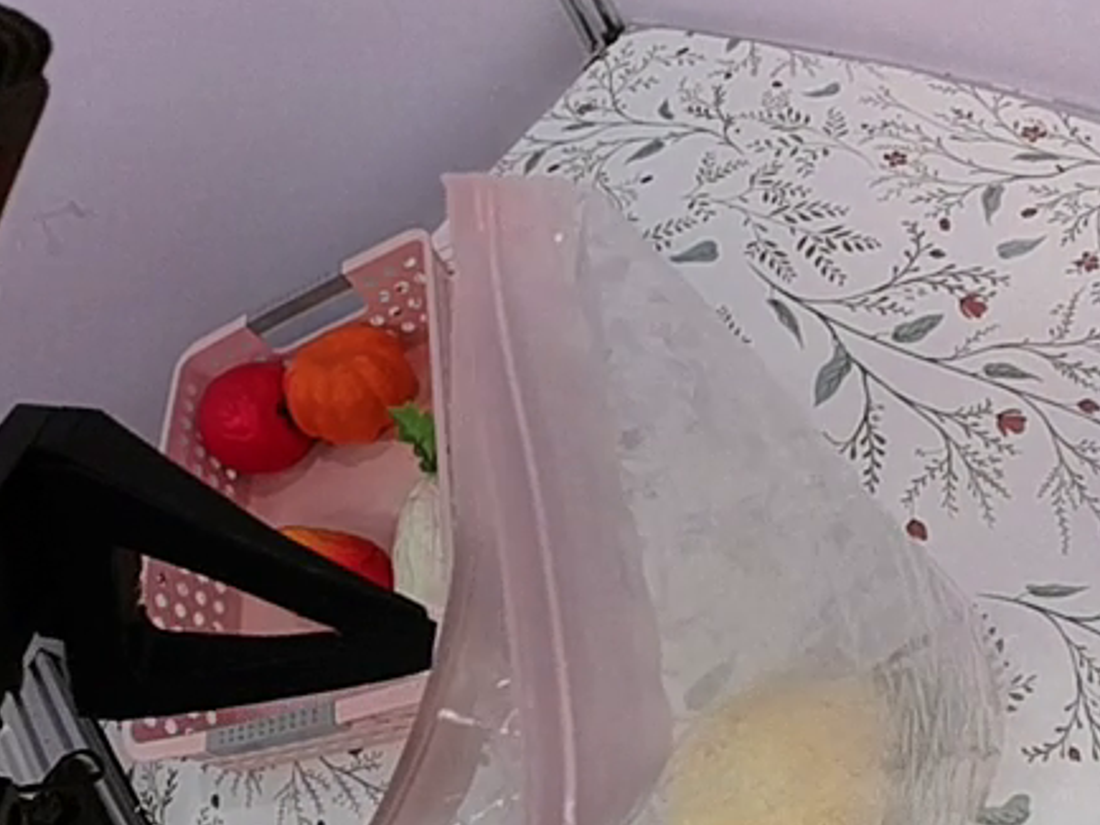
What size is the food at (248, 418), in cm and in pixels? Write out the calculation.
True span ≈ 7.2 cm
Opposite edges: (229, 372), (270, 471)
Span in the image = √((270 − 229)² + (471 − 372)²) = 107 px
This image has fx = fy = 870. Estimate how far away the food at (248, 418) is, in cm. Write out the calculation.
Distance from the camera = focal length × true span / span in the image = 870 × 7.2 / 107 = 58.5 cm
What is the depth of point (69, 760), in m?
0.537
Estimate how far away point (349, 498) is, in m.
0.540
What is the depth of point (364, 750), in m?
0.451
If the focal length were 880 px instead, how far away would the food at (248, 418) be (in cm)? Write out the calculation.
Distance from the camera = focal length × true span / span in the image = 880 × 7.2 / 107 = 59.2 cm
